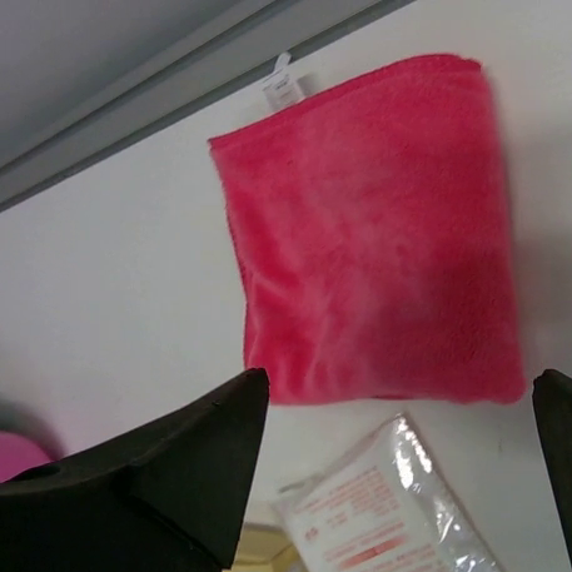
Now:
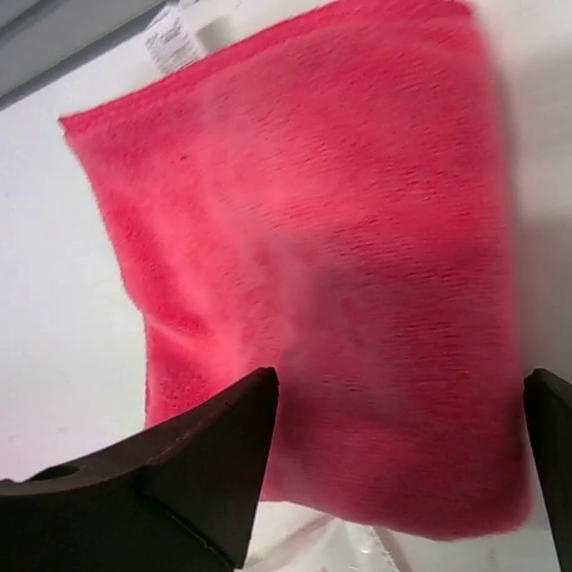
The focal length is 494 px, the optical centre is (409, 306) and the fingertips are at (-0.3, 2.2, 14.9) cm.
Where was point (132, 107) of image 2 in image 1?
[257, 131]
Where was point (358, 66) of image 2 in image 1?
[409, 100]
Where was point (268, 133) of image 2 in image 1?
[349, 144]
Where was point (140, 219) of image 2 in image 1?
[255, 206]
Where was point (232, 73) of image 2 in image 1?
[326, 107]
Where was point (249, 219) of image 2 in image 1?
[334, 204]
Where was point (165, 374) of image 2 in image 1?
[265, 315]
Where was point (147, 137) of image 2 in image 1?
[264, 150]
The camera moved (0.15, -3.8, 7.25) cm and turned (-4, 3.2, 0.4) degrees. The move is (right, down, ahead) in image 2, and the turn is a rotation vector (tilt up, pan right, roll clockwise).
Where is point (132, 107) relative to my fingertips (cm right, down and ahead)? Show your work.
Same point in image 1: (257, 131)
Lens distortion: small
With the camera's turn undone = (257, 131) rotated by (4, -3.2, -0.4) degrees = (220, 88)
Shift in x = 220 - 132 = 88 px
Pixels from centre = 220 - 409 = -189 px
Depth = (focal length * move right - pixels from centre * move ahead) / shift = (494 * 0.15 - (-189) * 7.25) / 88 = (74.1 - (-1370.25)) / 88 = 1444.35 / 88 = 16.4 cm
Right of the camera = (x - centre x) * depth / focal length = (132 - 409) * 16.4 / 494 = -9.2 cm
Down from the camera = (y - centre y) * depth / focal length = (107 - 306) * 16.4 / 494 = -6.6 cm
Offset = (right, down, depth) - fingertips = (-9.2, -6.6, 16.4) - (-0.3, 2.2, 14.9) = (-8.9, -8.8, 1.5) cm
Would the fingertips close on that exact spot? no
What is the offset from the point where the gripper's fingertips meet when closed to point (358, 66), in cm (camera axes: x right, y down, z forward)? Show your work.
Same point in image 1: (409, 100)
Lens distortion: small
With the camera's turn undone = (409, 100) rotated by (4, -3.2, -0.4) degrees = (379, 58)
Shift in x = 379 - 358 = 21 px
Pixels from centre = 379 - 409 = -30 px
Depth = (focal length * move right - pixels from centre * move ahead) / shift = (494 * 0.15 - (-30) * 7.25) / 21 = (74.1 - (-217.5)) / 21 = 291.6 / 21 = 13.9 cm
Right of the camera = (x - centre x) * depth / focal length = (358 - 409) * 13.9 / 494 = -1.4 cm
Down from the camera = (y - centre y) * depth / focal length = (66 - 306) * 13.9 / 494 = -6.8 cm
Offset = (right, down, depth) - fingertips = (-1.4, -6.8, 13.9) - (-0.3, 2.2, 14.9) = (-1.1, -9.0, -1.0) cm
Would the fingertips close on that exact spot? no
